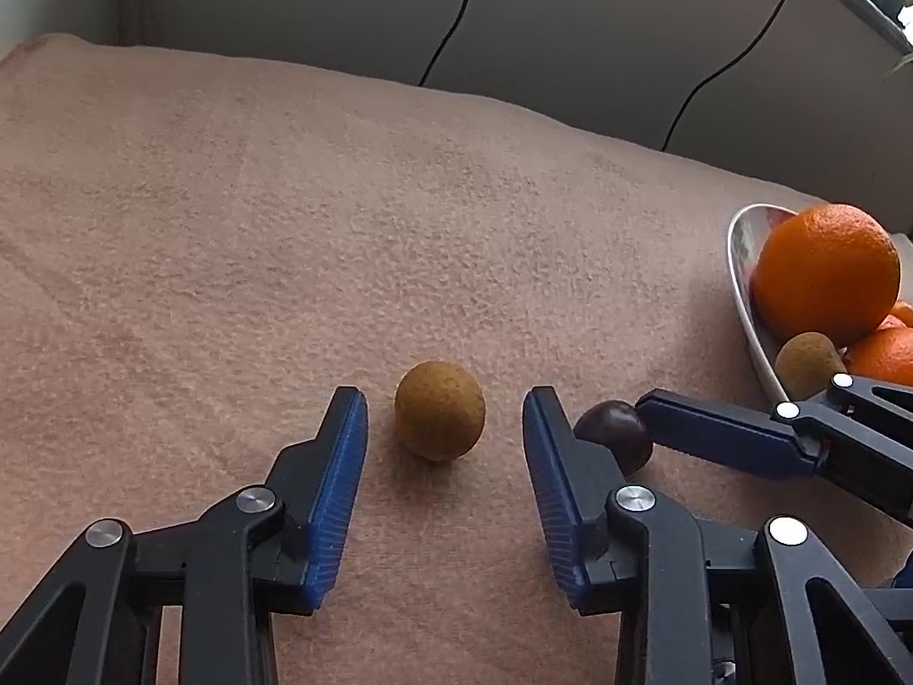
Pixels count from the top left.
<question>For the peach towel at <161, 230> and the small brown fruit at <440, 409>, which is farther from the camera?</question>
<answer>The peach towel.</answer>
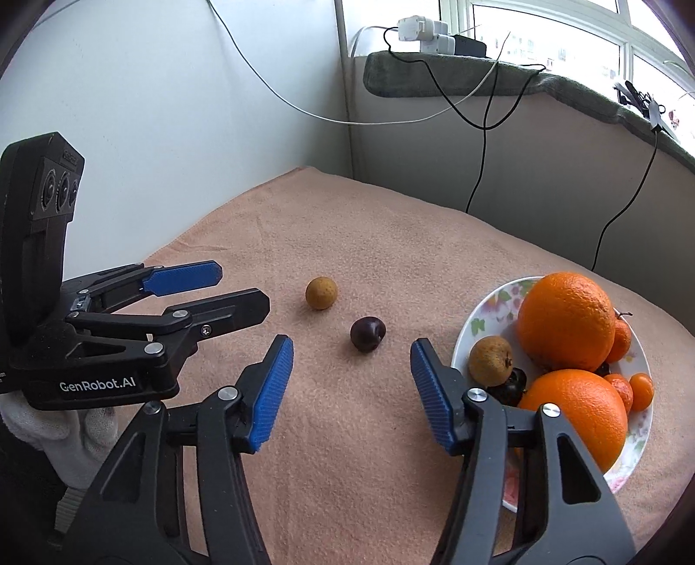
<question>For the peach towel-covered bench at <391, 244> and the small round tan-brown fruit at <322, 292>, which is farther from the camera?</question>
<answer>The peach towel-covered bench.</answer>
